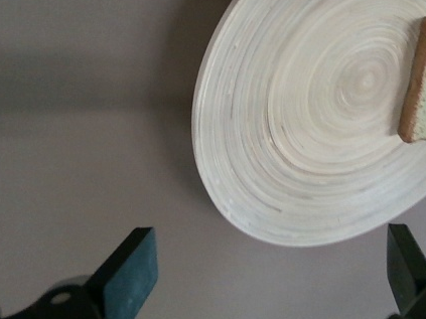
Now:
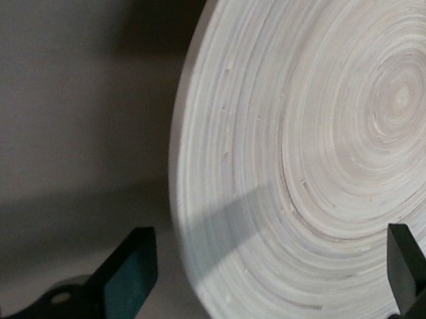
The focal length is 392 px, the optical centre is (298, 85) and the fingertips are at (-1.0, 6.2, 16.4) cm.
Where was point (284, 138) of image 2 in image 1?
[270, 93]
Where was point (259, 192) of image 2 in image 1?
[248, 123]
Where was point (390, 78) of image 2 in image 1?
[358, 66]
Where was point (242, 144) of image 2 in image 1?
[240, 90]
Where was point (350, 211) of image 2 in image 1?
[315, 154]
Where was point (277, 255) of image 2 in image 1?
[255, 167]
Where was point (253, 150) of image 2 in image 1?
[247, 96]
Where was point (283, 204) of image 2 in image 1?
[264, 135]
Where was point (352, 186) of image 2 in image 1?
[319, 137]
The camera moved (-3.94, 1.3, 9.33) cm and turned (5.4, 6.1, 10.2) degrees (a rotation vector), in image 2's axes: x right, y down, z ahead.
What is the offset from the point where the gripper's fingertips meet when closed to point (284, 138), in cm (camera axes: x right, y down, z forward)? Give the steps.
Match in image 1: (270, 93)
Lens distortion: small
Without the rotation = (270, 93) rotated by (-5.4, -6.1, -10.2) degrees = (233, 139)
Disparity in x = 233 − 284 = -51 px
Pixels from centre = 233 − 298 = -65 px
Depth = (focal length × move right − pixels from centre × move ahead) ÷ disparity = (392 × (-3.94) − (-65) × 9.33) ÷ (-51) = (-1544.48 − (-606.45)) ÷ (-51) = -938.03 ÷ (-51) = 18.4 cm
Right of the camera = (x − centre x) × depth ÷ focal length = (284 − 298) × 18.4 ÷ 392 = -0.7 cm
Down from the camera = (y − centre y) × depth ÷ focal length = (138 − 85) × 18.4 ÷ 392 = 2.5 cm
Offset = (right, down, depth) − fingertips = (-0.7, 2.5, 18.4) − (-1.0, 6.2, 16.4) = (0.3, -3.7, 2.0) cm
Would closing now pinch that exact spot? no
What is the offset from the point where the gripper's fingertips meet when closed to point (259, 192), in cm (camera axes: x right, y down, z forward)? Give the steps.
Match in image 1: (248, 123)
Lens distortion: small
Without the rotation = (248, 123) rotated by (-5.4, -6.1, -10.2) degrees = (215, 174)
Disparity in x = 215 − 259 = -44 px
Pixels from centre = 215 − 298 = -83 px
Depth = (focal length × move right − pixels from centre × move ahead) ÷ disparity = (392 × (-3.94) − (-83) × 9.33) ÷ (-44) = (-1544.48 − (-774.39)) ÷ (-44) = -770.09 ÷ (-44) = 17.5 cm
Right of the camera = (x − centre x) × depth ÷ focal length = (259 − 298) × 17.5 ÷ 392 = -1.7 cm
Down from the camera = (y − centre y) × depth ÷ focal length = (192 − 85) × 17.5 ÷ 392 = 4.8 cm
Offset = (right, down, depth) − fingertips = (-1.7, 4.8, 17.5) − (-1.0, 6.2, 16.4) = (-0.7, -1.4, 1.1) cm
Would closing now pinch that exact spot? maybe
